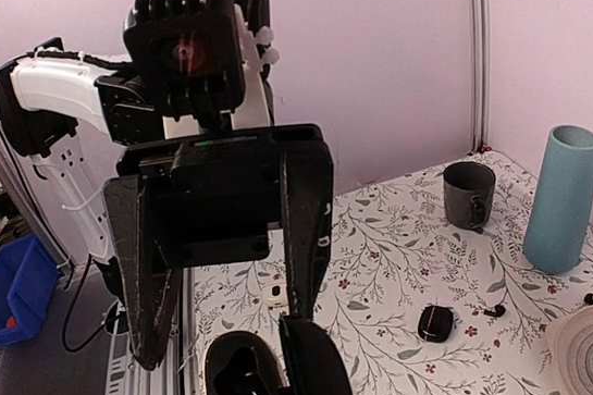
| the dark cup located at x=469, y=180 longest visible dimension | 0.116 m. |
| the teal vase located at x=560, y=212 vs the dark cup located at x=469, y=180 nearer camera | The teal vase. |
